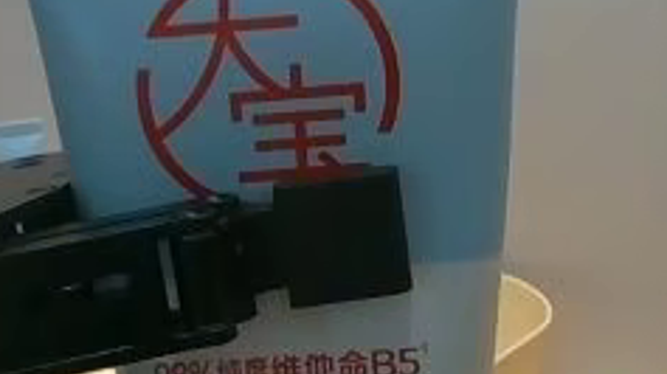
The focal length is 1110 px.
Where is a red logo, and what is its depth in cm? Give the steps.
Position in the image: (288, 1)
Endpoints: (135, 90), (396, 49)
Apparent size = √((396 − 135)² + (90 − 49)²) = 264 px
Real size ≈ 3.8 cm
Distance = focal length × real size ÷ apparent size = 1110 × 3.8 ÷ 264 = 16.0 cm
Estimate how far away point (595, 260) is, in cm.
54.3
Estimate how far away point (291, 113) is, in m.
0.16
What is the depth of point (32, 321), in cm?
14.5
